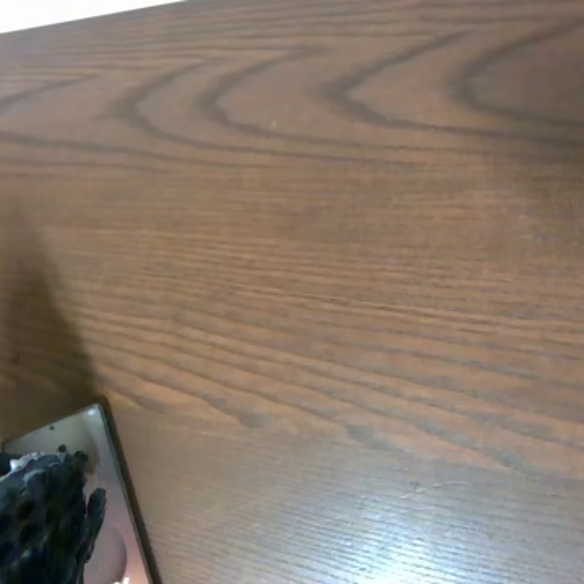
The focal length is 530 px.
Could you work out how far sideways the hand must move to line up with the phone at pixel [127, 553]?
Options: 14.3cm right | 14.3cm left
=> 14.3cm left
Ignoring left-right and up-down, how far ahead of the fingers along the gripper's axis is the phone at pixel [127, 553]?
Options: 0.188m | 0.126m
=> 0.188m
